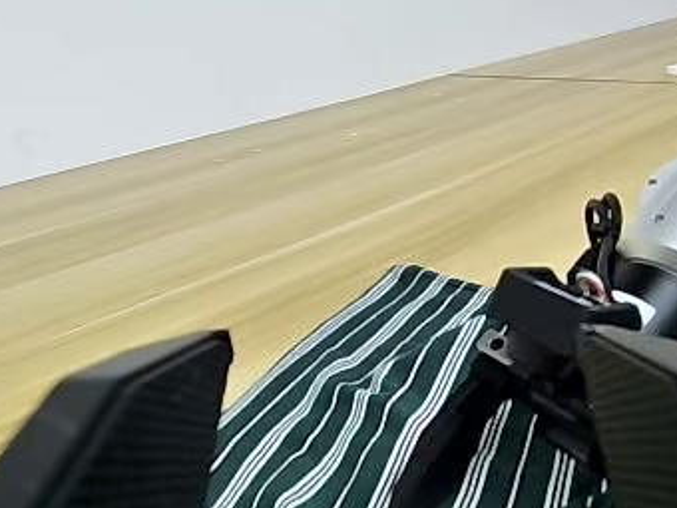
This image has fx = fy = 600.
Which has the larger depth value, the surface at column 636, row 128 or the surface at column 36, row 491? Tell me briefly.
The surface at column 636, row 128, by depth.
Which is nearer in depth, the surface at column 385, row 397 or the surface at column 411, row 501? Tell me briefly.
The surface at column 411, row 501 is the nearer one.
distance camera the surface at column 409, row 20
Report lengths in centimetres. Tell me briefly.
It's roughly 86.7 centimetres from the lens.
Distance from camera to the surface at column 492, row 180: does it exceed 130 centimetres? (Y/N)
N
Where along the depth axis is the surface at column 349, row 283, counting from the camera? Report lengths in centimetres. Tell me briefly.
Approximately 40.4 centimetres.
